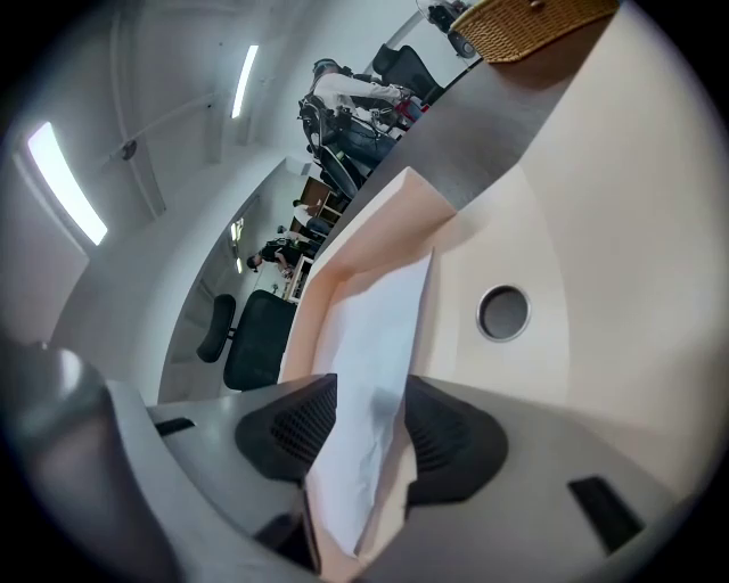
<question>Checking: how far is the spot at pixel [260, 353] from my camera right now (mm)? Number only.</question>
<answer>744</answer>
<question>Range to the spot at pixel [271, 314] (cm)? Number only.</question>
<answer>83.0</answer>
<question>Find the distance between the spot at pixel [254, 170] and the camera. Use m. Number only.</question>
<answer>2.780</answer>
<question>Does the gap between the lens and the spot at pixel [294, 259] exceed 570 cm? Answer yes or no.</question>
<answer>no</answer>
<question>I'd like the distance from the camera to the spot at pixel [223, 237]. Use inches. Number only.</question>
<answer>93.9</answer>
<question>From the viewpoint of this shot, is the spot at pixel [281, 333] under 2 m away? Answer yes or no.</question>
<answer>yes</answer>
